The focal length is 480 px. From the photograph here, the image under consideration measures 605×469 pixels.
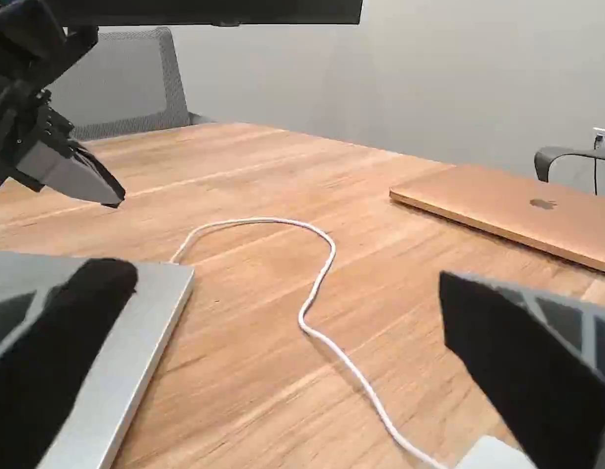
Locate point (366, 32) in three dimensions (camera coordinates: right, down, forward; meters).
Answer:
(0.397, -1.208, 2.764)

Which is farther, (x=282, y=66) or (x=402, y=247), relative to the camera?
(x=282, y=66)

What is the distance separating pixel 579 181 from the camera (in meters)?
2.20

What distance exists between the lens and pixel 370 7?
2687mm

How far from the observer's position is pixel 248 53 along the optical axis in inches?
99.67

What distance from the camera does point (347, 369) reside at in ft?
1.05

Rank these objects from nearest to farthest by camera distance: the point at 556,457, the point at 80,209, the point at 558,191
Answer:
1. the point at 556,457
2. the point at 80,209
3. the point at 558,191

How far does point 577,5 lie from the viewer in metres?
1.92

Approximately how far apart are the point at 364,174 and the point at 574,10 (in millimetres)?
1911

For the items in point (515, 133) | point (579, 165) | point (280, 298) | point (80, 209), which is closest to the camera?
point (280, 298)

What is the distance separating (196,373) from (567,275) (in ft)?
1.10

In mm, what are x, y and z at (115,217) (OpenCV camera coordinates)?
(-205, -15, 518)

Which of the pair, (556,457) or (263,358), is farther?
(263,358)

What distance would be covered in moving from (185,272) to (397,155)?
0.49 metres

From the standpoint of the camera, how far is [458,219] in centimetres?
53.4

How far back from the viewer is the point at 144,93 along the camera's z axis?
124.8cm

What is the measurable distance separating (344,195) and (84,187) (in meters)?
0.36

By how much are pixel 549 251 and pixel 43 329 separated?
48.2 centimetres

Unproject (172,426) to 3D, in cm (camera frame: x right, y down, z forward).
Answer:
(-7.1, 10.7, 27.1)

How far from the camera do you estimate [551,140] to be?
2.23 meters

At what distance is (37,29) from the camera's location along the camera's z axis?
0.26 meters

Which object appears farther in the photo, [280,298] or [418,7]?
[418,7]

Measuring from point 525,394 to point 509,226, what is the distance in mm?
443
